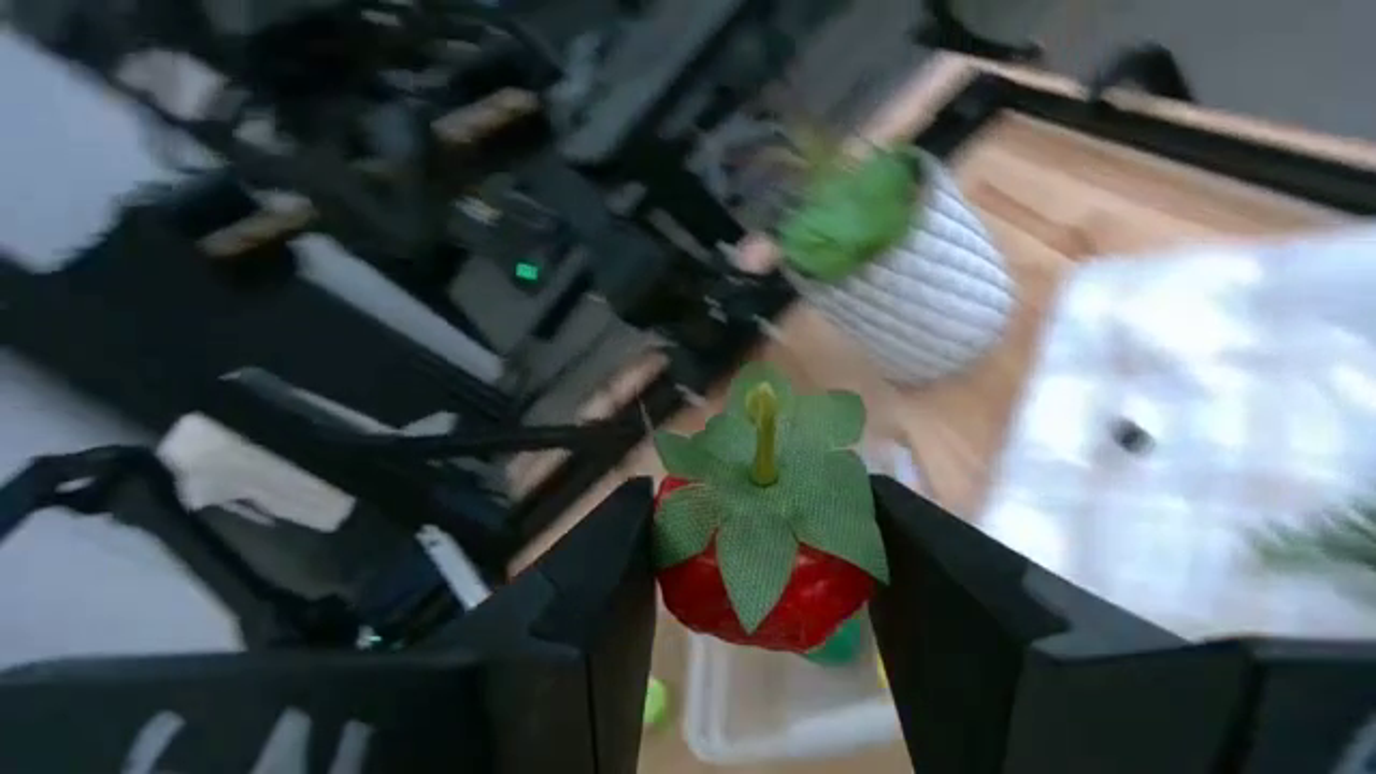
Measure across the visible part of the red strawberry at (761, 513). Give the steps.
Actual size ≈ 3.0 cm
Endpoints: (654, 513), (873, 513)
Size in the image = 873 − 654 = 219 px
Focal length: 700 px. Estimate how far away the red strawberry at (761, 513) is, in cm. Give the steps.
Depth = focal length × actual size ÷ size in the image = 700 × 3.0 ÷ 219 = 9.6 cm
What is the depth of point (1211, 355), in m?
0.379
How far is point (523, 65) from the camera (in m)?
0.349
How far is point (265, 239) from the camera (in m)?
0.328
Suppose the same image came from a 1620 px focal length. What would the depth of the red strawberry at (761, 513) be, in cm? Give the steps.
Depth = focal length × actual size ÷ size in the image = 1620 × 3.0 ÷ 219 = 22.2 cm
